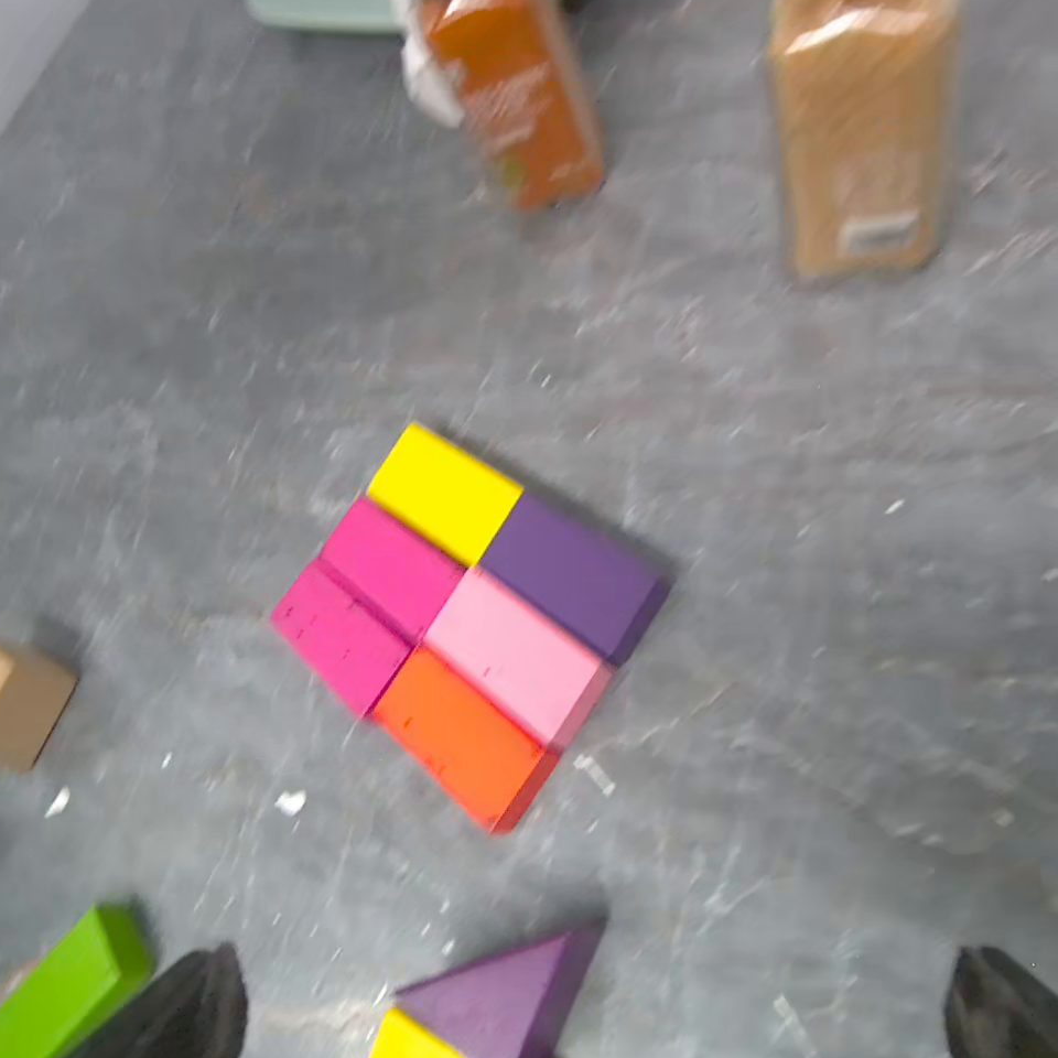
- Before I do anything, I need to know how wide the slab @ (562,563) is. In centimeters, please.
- 3.1 cm.
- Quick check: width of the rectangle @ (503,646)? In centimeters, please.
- 3.1 cm.
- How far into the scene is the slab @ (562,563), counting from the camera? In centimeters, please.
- 24.8 cm.
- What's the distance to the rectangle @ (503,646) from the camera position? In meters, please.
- 0.245 m.
